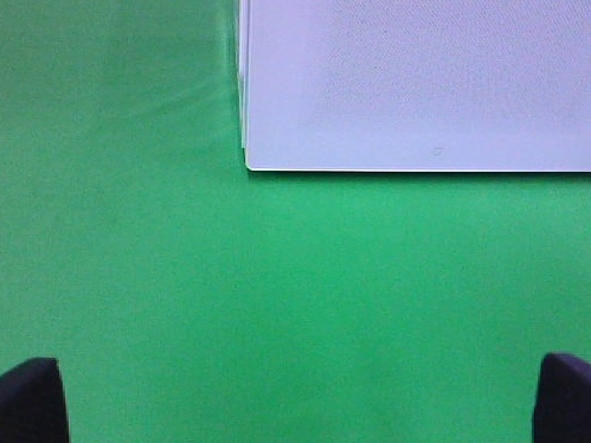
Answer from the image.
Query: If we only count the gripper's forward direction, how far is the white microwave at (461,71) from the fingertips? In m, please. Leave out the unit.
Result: 0.356
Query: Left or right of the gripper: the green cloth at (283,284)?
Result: left
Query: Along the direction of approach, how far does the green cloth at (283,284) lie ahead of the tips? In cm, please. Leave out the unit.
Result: 30.0
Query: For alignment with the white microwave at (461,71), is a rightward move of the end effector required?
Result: Yes
